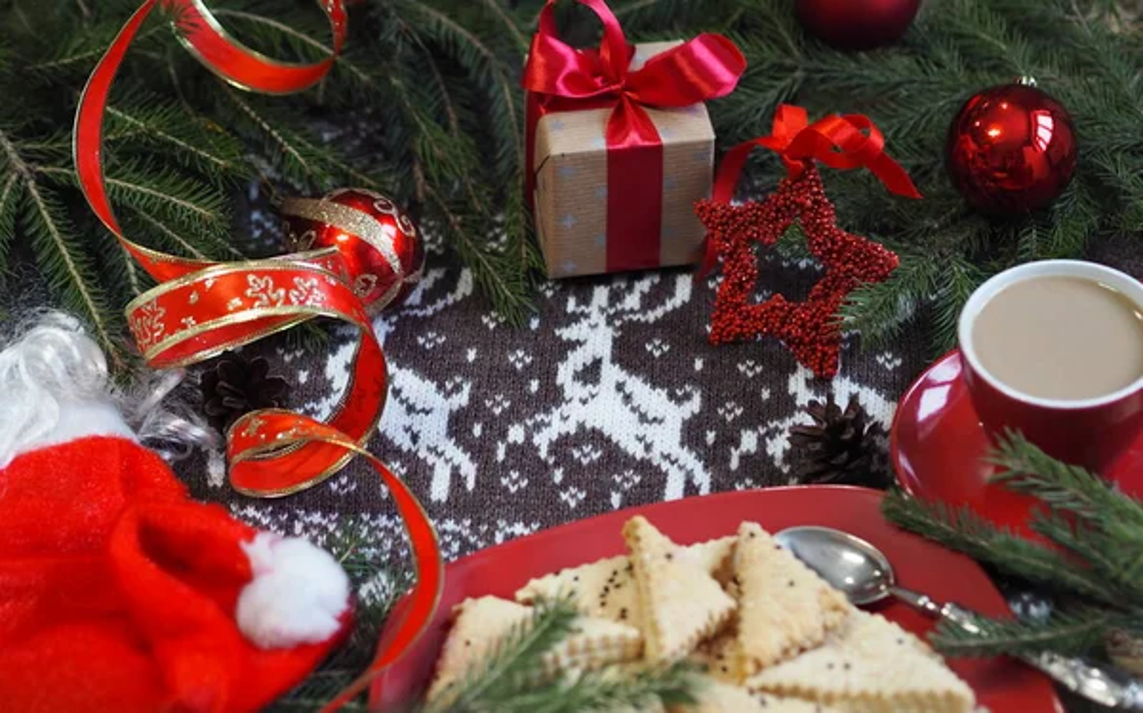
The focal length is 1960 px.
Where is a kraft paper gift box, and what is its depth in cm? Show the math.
Position in the image: (593, 189)
Edges: (543, 252), (709, 117)
Span in pixels = sqrt((709 - 543)**2 + (252 - 117)**2) = 214 px
Real span ~ 9.1 cm
Distance = focal length * real span / span in pixels = 1960 * 9.1 / 214 = 83.3 cm
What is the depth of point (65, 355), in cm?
79.3
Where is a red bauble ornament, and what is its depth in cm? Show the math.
Position in the image: (360, 241)
Edges: (290, 199), (420, 279)
Span in pixels = sqrt((420 - 290)**2 + (279 - 199)**2) = 153 px
Real span ~ 6.6 cm
Distance = focal length * real span / span in pixels = 1960 * 6.6 / 153 = 84.5 cm
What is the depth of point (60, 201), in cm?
85.2
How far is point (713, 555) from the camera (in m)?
0.695
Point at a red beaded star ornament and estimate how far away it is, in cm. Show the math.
Position in the image: (818, 227)
Edges: (770, 334), (829, 117)
Span in pixels = sqrt((829 - 770)**2 + (334 - 117)**2) = 225 px
Real span ~ 9.4 cm
Distance = focal length * real span / span in pixels = 1960 * 9.4 / 225 = 81.9 cm
